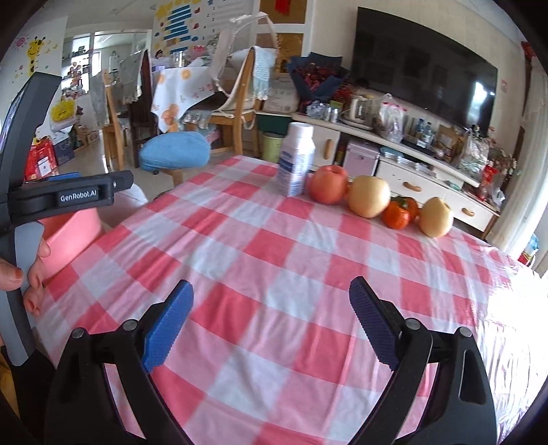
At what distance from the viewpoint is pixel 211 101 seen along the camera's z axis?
1.272 metres

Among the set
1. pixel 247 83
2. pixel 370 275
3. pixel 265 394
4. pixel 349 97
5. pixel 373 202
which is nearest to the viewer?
pixel 265 394

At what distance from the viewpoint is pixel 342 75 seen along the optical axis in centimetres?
114.1

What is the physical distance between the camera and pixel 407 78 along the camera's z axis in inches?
38.72

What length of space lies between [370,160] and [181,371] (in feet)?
4.566

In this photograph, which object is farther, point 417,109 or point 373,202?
point 417,109

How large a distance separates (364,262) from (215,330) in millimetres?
216

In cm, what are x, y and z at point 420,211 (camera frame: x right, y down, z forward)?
(30.4, -2.4, 34.7)

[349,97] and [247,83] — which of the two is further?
[349,97]

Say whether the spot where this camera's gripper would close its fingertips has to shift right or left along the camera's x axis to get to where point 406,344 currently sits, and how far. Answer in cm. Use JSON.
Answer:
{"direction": "right", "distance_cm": 5.1}

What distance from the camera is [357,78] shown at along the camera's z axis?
1.158 m

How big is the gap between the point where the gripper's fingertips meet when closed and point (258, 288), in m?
0.108

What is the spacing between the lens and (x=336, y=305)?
21.8 centimetres

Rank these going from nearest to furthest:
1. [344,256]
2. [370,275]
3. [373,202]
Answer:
[370,275] → [344,256] → [373,202]

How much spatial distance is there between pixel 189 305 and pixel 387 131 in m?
1.403

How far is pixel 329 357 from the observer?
16.8 centimetres

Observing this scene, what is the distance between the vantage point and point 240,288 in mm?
227

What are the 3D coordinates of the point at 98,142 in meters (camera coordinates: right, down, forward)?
(-2.619, -1.233, 2.210)

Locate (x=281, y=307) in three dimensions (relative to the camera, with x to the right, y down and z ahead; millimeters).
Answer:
(11, 90, 212)

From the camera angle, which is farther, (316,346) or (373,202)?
(373,202)

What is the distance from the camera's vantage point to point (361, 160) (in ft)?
4.018

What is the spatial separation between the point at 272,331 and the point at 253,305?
0.117ft

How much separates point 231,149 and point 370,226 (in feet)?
5.627

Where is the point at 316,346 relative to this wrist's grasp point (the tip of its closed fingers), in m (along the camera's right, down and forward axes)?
(0.044, 0.084, 0.049)

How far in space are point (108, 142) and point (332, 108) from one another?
195.6 cm

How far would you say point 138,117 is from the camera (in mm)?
1183

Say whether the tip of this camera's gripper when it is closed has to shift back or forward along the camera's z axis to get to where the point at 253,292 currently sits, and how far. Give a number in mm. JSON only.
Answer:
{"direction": "forward", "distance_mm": 95}
